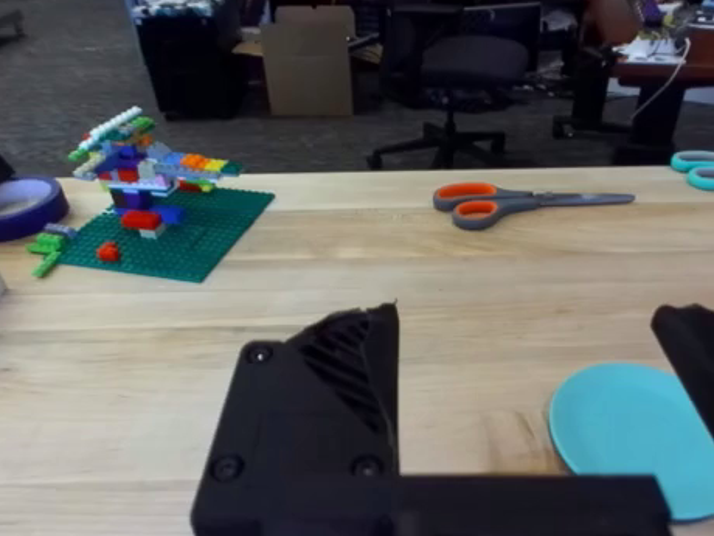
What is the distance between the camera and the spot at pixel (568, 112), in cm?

Around 313.5 cm.

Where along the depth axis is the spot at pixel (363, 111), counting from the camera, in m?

3.311 m or so.

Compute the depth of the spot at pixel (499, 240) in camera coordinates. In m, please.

Close to 0.533 m.

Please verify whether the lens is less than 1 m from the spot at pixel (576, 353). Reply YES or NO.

YES

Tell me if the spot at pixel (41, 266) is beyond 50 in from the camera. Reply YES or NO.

NO

